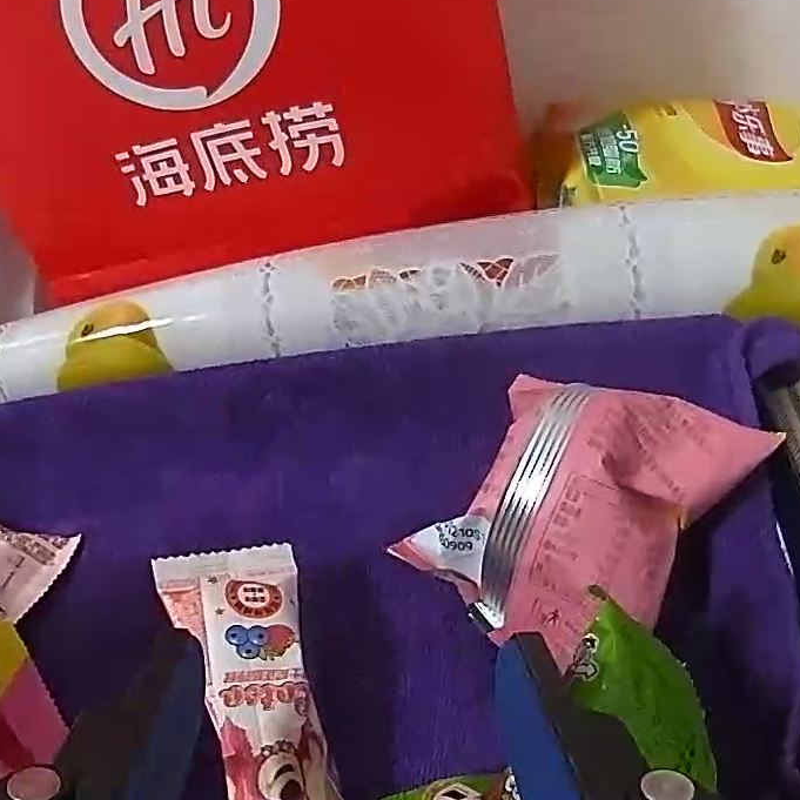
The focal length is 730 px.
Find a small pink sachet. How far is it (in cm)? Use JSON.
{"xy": [593, 482], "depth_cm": 15.6}
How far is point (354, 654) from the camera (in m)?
0.194
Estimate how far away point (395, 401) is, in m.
0.233
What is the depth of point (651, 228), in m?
0.211
